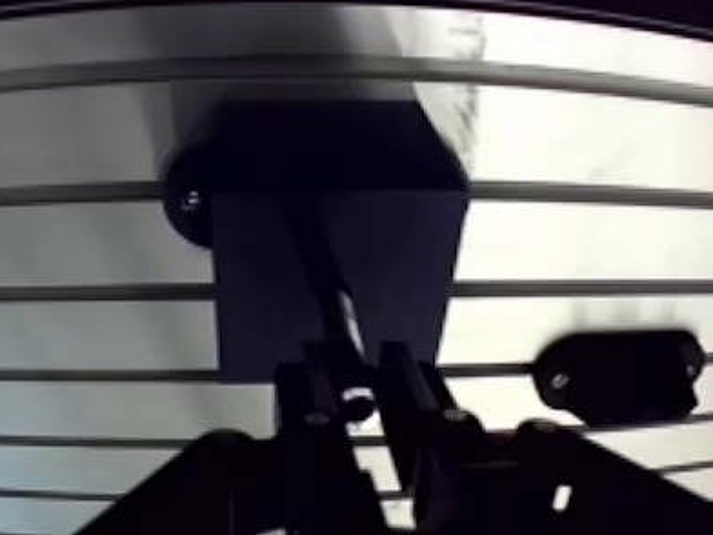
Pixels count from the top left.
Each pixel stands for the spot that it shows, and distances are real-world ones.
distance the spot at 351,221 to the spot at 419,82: 7.9 centimetres.
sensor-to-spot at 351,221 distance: 20.0 centimetres.
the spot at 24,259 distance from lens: 27.1 centimetres.
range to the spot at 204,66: 23.9 centimetres.
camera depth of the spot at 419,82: 25.2 centimetres.
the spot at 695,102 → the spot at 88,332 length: 28.9 centimetres.
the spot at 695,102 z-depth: 27.1 centimetres.
